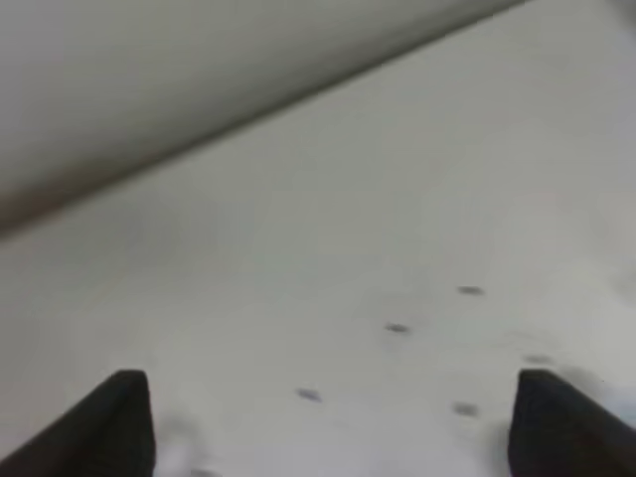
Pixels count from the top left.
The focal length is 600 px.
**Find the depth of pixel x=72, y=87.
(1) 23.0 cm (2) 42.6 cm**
(2) 42.6 cm

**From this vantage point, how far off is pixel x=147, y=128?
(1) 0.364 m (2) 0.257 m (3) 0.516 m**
(3) 0.516 m

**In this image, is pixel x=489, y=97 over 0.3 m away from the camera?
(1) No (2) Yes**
(2) Yes

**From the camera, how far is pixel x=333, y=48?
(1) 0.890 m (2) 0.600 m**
(2) 0.600 m

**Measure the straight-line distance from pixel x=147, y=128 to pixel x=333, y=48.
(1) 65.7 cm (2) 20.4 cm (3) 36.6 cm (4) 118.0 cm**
(2) 20.4 cm

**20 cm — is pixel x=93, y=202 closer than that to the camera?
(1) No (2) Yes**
(1) No

